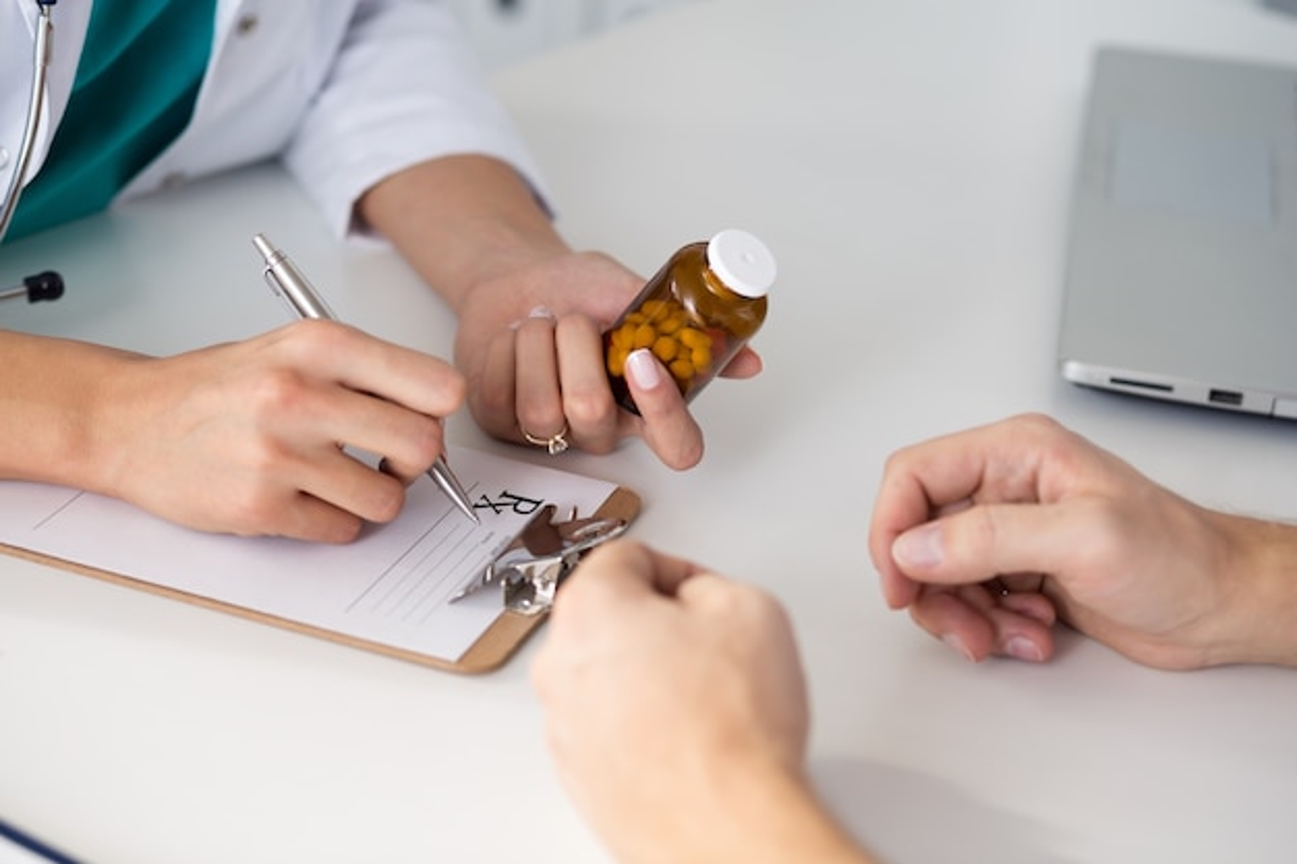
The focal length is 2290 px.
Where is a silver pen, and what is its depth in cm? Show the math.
Position in the image: (322, 309)
Edges: (253, 237), (479, 523)
Apparent span = √((479 - 253)² + (523 - 237)²) = 365 px
Actual span ≈ 14.0 cm
Depth = focal length · actual span / apparent span = 2290 · 14.0 / 365 = 87.8 cm
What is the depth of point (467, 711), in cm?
77.8
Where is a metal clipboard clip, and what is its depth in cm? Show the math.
Position in the image: (541, 558)
Edges: (452, 601), (618, 519)
Apparent span = √((618 - 452)² + (601 - 519)²) = 185 px
Actual span ≈ 6.8 cm
Depth = focal length · actual span / apparent span = 2290 · 6.8 / 185 = 84.2 cm
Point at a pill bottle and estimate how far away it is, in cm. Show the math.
Position in the image: (695, 311)
Edges: (614, 388), (765, 245)
Apparent span = √((765 - 614)² + (388 - 245)²) = 208 px
Actual span ≈ 7.9 cm
Depth = focal length · actual span / apparent span = 2290 · 7.9 / 208 = 87.0 cm
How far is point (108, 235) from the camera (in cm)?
109.6
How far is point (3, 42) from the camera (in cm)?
97.1
